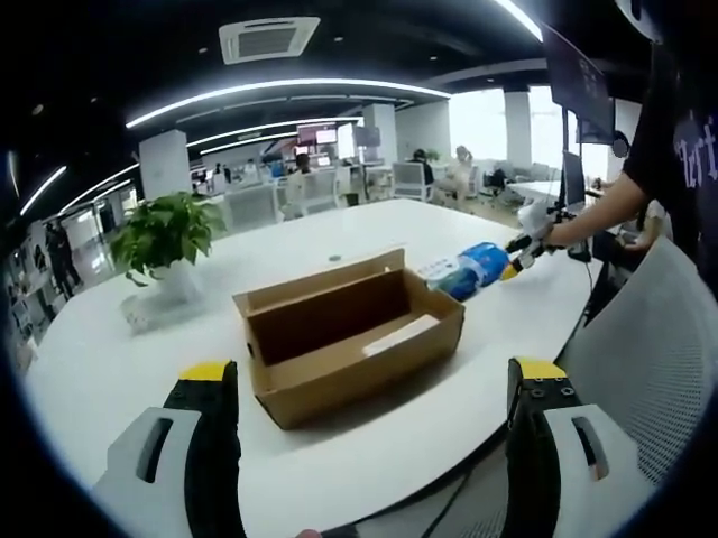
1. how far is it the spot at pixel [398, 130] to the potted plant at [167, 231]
about 25.4 ft
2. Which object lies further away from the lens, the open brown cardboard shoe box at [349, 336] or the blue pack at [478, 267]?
the blue pack
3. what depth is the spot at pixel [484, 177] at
about 14.3 ft
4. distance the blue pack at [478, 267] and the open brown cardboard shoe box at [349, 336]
about 1.0 ft
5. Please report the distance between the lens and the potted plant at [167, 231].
about 1.4 ft
